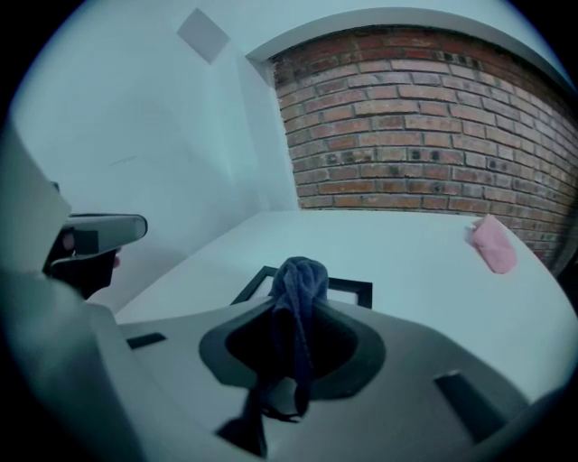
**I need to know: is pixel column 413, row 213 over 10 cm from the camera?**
Yes

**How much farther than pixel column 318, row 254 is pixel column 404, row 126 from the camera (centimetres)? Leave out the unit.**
10.1

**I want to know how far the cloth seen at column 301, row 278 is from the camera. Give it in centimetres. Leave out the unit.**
10.6

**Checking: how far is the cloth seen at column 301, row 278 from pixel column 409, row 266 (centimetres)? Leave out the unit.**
16.8

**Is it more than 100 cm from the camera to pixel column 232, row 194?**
No

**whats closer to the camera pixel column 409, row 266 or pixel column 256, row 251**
pixel column 409, row 266

